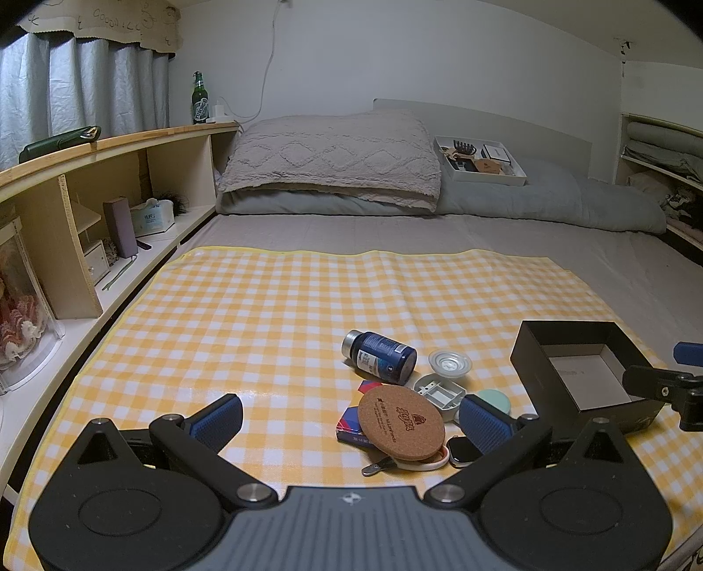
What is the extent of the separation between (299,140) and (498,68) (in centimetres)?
98.5

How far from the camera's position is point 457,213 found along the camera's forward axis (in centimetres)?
108.3

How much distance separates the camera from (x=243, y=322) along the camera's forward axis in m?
0.509

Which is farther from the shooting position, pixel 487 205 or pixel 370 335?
pixel 487 205

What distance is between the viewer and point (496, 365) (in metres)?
0.445

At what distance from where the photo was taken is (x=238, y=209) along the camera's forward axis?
96.9 cm

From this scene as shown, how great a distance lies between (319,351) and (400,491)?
1.338 feet

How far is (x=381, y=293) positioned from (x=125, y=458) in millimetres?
577

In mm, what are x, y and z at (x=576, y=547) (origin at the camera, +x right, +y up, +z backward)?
(39, -39, -36)

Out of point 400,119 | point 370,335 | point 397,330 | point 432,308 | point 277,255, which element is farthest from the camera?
point 400,119

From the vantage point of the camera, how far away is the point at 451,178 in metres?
1.044

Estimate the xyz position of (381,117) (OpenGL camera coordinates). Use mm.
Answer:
(110, 731, -1013)

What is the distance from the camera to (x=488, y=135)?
1196 millimetres

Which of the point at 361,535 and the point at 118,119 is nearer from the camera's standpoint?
the point at 361,535

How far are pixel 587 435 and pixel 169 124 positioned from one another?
1.594 meters

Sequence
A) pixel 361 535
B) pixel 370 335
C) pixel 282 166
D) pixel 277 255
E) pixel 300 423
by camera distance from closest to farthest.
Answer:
pixel 361 535 < pixel 300 423 < pixel 370 335 < pixel 277 255 < pixel 282 166

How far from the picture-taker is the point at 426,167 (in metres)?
0.947

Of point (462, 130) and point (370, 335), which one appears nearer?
point (370, 335)

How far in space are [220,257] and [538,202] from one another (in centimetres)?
112.5

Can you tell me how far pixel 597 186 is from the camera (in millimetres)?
1099

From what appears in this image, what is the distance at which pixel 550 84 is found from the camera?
3.383 feet

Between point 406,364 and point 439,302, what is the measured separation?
0.788 ft

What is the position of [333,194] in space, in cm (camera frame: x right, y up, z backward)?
(-5.5, 40.5, -99.7)
